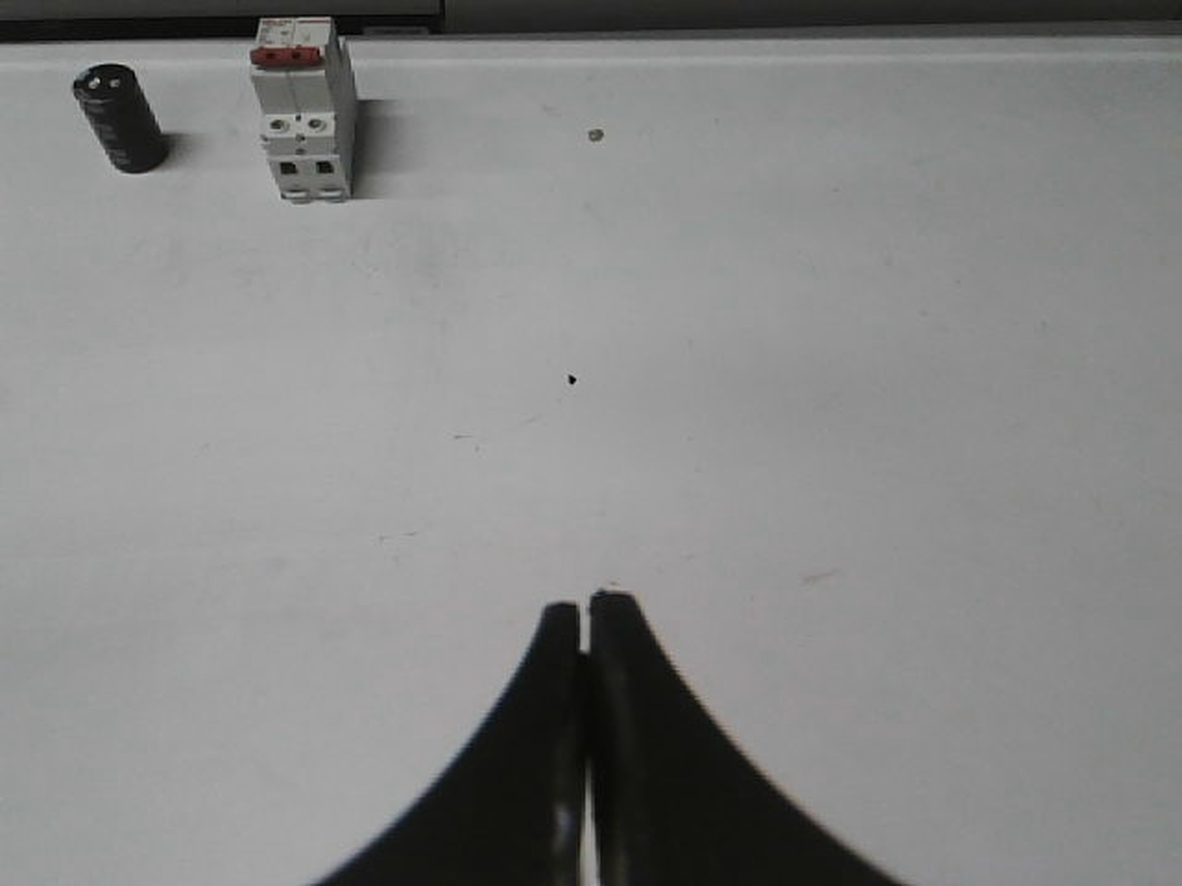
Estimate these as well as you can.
Question: Depth of the black cylinder at (119, 119) from the viewer (inches)?
Answer: 17.7 inches

Question: Do you know how wide the black cylinder at (119, 119) is (inches)?
Answer: 1.2 inches

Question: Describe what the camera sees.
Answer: A mostly empty white surface has a dark cylindrical component and a white circuit breaker with a red lever near its far left corner. The dark tips of a gripper reach in from the bottom of the view. A few small specks and scratches mark the surface.

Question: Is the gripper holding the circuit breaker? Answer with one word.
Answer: No

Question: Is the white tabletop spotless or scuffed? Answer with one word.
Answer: Scuffed

